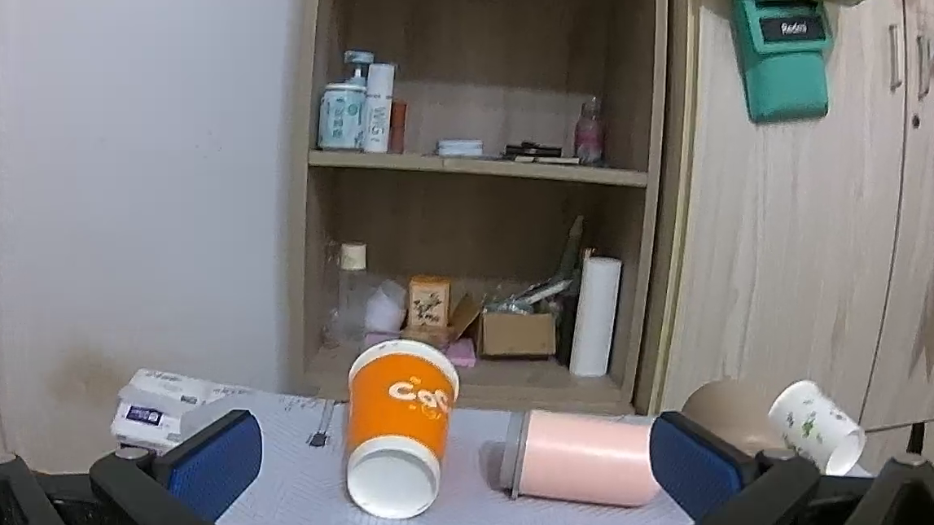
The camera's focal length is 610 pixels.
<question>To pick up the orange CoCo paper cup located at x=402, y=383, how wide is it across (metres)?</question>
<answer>0.067</answer>
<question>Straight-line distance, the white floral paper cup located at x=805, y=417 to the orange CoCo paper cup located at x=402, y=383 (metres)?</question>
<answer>0.339</answer>
